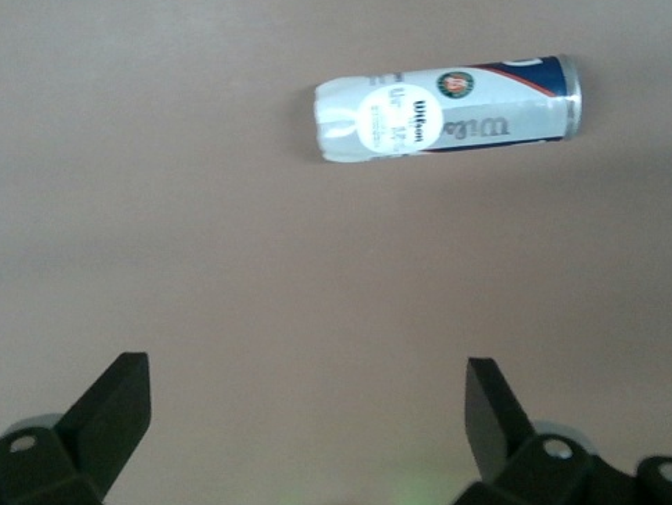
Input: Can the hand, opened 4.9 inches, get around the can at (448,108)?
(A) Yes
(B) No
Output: (A) Yes
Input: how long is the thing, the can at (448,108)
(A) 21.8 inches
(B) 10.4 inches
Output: (B) 10.4 inches
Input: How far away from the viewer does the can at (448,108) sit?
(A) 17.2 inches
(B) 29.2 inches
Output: (A) 17.2 inches
